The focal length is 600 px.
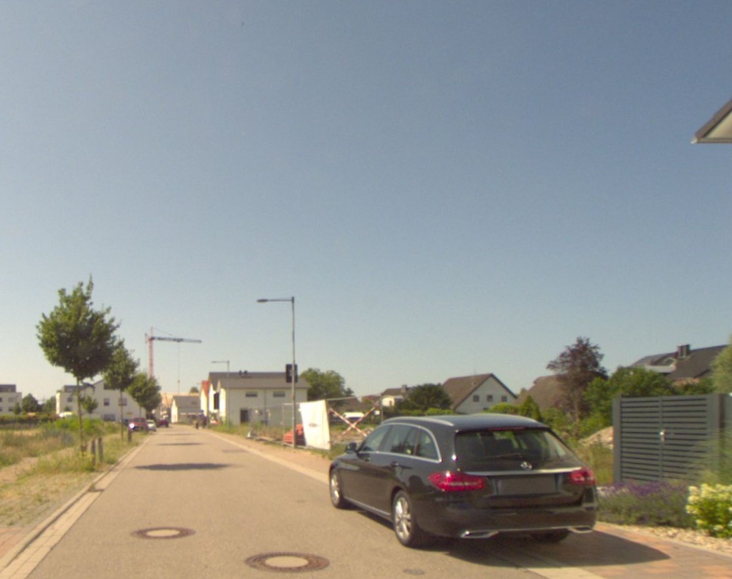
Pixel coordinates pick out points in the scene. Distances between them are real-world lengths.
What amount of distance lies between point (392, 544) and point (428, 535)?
1329 mm

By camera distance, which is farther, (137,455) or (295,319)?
(295,319)

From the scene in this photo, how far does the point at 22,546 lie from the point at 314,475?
943cm

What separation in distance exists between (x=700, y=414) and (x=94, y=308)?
14722 mm

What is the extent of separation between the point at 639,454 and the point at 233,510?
7.58 metres

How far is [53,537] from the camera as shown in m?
7.15

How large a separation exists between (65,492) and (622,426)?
429 inches

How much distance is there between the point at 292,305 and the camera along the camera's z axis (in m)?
26.1

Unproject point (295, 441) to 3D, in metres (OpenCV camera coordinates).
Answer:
(-2.98, 6.19, 25.08)

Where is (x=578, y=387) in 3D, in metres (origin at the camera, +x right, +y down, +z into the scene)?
(16.54, 8.53, 57.07)

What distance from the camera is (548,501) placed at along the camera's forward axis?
6.29 m

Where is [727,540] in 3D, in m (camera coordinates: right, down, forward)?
(3.80, 2.82, 7.69)

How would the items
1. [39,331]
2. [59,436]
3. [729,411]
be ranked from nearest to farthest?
[729,411] → [39,331] → [59,436]

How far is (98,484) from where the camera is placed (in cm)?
1288

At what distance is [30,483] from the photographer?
12.2 metres

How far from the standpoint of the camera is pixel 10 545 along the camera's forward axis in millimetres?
6388

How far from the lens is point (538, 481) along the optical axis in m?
6.24

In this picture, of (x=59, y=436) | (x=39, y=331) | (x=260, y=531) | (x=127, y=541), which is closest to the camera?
(x=127, y=541)

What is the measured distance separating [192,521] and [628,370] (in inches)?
1926

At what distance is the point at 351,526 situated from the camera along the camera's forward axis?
8435mm

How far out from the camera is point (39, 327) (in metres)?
16.8

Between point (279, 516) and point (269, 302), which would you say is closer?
point (279, 516)
